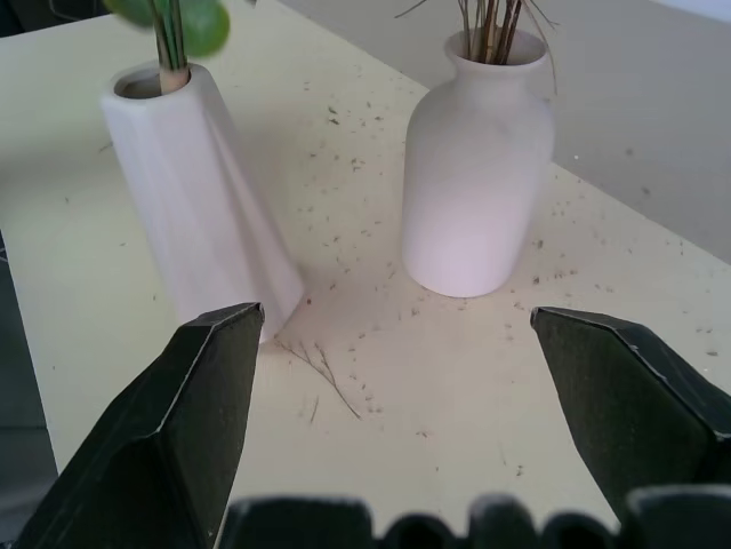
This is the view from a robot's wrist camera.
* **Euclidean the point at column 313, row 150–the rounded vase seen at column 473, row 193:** 8.4 inches
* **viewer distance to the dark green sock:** Not in frame
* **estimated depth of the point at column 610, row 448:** 3.0 inches
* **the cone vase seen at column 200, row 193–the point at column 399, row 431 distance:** 6.1 inches
